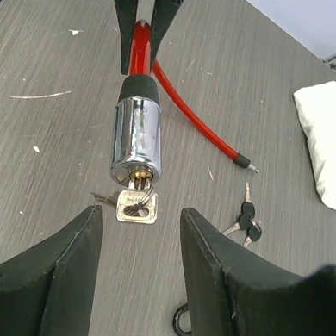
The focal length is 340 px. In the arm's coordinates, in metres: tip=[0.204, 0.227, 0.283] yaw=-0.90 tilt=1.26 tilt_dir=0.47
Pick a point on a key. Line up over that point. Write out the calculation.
Key: pixel (137, 207)
Spot straight below the gripper: (140, 213)
Error right in the picture ≈ -0.001 m
Error up in the picture ≈ 0.003 m
Picture right, in the arm's axes = (cos(yaw), sin(yaw)) = (cos(-0.90), sin(-0.90)) = (0.622, -0.783)
Picture up, in the arm's axes = (-sin(yaw), cos(yaw)) = (0.783, 0.622)
Move = error right × picture right + error up × picture up = -0.001 × (0.622, -0.783) + 0.003 × (0.783, 0.622) = (0.002, 0.003) m
New position = tip + move = (0.204, 0.227) + (0.002, 0.003) = (0.206, 0.230) m
Length of the move = √(0.002² + 0.003²) = 0.004 m
Lined up to begin with (within 0.02 m)? 0.004 < 0.02, so yes
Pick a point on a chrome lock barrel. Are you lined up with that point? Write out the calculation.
Chrome lock barrel: pixel (137, 139)
Spot straight below the gripper: (140, 213)
Error right in the picture ≈ -0.002 m
Error up in the picture ≈ 0.035 m
Picture right, in the arm's axes = (cos(yaw), sin(yaw)) = (cos(-0.90), sin(-0.90)) = (0.622, -0.783)
Picture up, in the arm's axes = (-sin(yaw), cos(yaw)) = (0.783, 0.622)
Move = error right × picture right + error up × picture up = -0.002 × (0.622, -0.783) + 0.035 × (0.783, 0.622) = (0.026, 0.023) m
New position = tip + move = (0.204, 0.227) + (0.026, 0.023) = (0.230, 0.250) m
Length of the move = √(0.026² + 0.023²) = 0.035 m
Lined up (within 0.02 m)? 0.035 ≥ 0.02, so no
